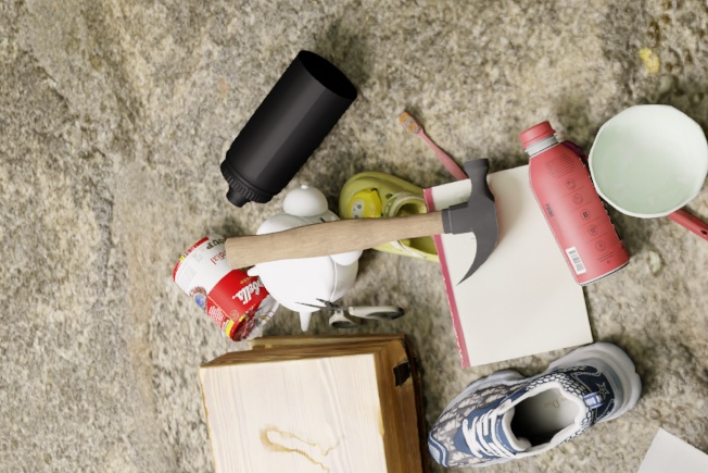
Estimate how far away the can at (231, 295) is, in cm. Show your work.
Edge pixels: (187, 249), (258, 329)
Actual size across the line of sight ≈ 13.9 cm
Apparent size = √((258 − 187)² + (329 − 249)²) = 107 px
Focal length ≈ 1000 px
Distance from the camera = focal length × actual size / apparent size = 1000 × 13.9 / 107 = 129.9 cm
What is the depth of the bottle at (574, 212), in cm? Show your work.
Edge pixels: (534, 125), (605, 276)
Actual size across the line of sight ≈ 17.8 cm
Apparent size = √((605 − 534)² + (276 − 125)²) = 167 px
Distance from the camera = focal length × actual size / apparent size = 1000 × 17.8 / 167 = 106.6 cm
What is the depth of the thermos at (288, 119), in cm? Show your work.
Edge pixels: (335, 66), (232, 204)
Actual size across the line of sight ≈ 21.0 cm
Apparent size = √((335 − 232)² + (204 − 66)²) = 172 px
Distance from the camera = focal length × actual size / apparent size = 1000 × 21.0 / 172 = 122.1 cm
